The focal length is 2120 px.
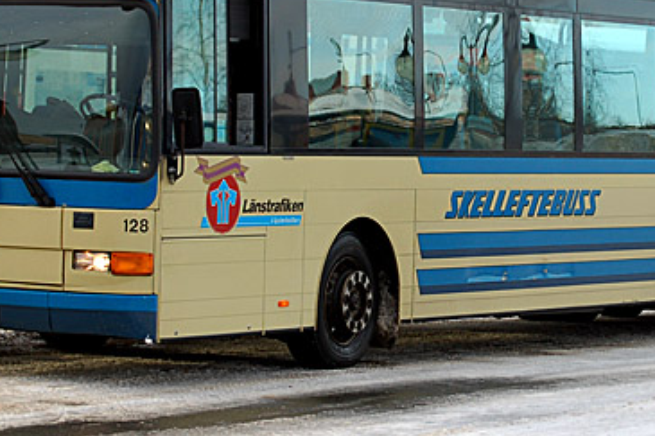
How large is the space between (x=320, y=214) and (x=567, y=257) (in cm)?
309

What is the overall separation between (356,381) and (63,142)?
2513 millimetres

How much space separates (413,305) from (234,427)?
12.6 feet

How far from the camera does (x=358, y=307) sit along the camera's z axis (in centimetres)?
1485

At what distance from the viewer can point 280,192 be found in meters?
14.1

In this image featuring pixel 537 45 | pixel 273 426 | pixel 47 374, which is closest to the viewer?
pixel 273 426

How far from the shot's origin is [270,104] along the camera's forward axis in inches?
553

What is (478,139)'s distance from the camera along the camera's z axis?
15.9m

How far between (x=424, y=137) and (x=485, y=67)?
97cm

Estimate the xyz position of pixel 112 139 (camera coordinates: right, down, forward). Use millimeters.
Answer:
(-1340, -492, 13200)

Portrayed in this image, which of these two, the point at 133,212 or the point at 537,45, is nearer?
the point at 133,212

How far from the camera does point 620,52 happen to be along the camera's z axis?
17.4 m

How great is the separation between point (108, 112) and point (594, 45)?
5.40 m

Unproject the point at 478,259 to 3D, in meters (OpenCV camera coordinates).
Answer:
(1.13, 0.31, 15.88)

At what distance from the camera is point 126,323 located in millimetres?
13062

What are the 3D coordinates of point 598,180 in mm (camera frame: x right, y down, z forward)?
(2195, -305, 17142)

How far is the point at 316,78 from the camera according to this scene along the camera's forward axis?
1443cm

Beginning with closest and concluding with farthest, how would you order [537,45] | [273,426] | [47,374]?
[273,426], [47,374], [537,45]

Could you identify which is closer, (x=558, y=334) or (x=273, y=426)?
(x=273, y=426)

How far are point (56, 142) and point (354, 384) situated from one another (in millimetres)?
2485

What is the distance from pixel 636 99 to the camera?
17658 mm

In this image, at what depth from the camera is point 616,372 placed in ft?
50.1

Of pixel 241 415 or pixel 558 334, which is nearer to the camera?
pixel 241 415
